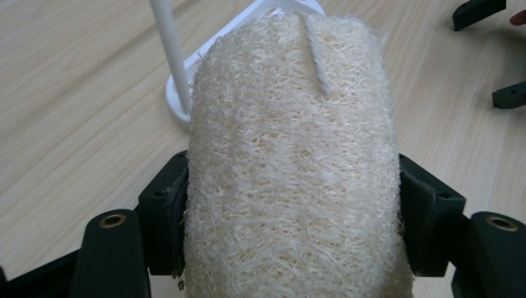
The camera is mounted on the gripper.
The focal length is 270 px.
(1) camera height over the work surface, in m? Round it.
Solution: 0.17 metres
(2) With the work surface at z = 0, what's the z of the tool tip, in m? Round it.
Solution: 0.07 metres
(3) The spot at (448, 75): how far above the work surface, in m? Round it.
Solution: 0.00 metres
